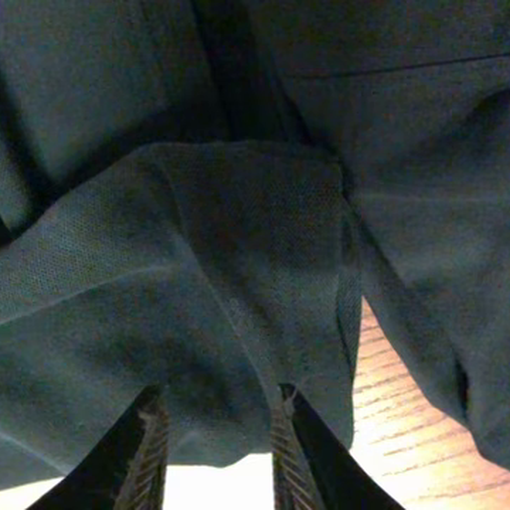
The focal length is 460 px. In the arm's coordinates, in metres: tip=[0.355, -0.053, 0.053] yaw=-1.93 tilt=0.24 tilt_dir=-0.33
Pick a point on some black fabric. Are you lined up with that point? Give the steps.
Black fabric: at (490, 106)
Spot straight below the gripper: (222, 334)
Offset right in the image ≈ 0.068 m
Offset up in the image ≈ 0.067 m
Image right, in the arm's axes = (cos(yaw), sin(yaw)) = (cos(-1.93), sin(-1.93)) = (-0.352, -0.936)
Image up, in the arm's axes = (-sin(yaw), cos(yaw)) = (0.936, -0.352)
Move = offset right * image right + offset up * image up = 0.068 * (-0.352, -0.936) + 0.067 * (0.936, -0.352) = (0.039, -0.087) m
New position = tip + move = (0.355, -0.053) + (0.039, -0.087) = (0.394, -0.140) m
Distance to move = sqrt(0.039^2 + (-0.087)^2) = 0.095 m
Lined up (within 0.02 m)? 0.095 >= 0.02, so no
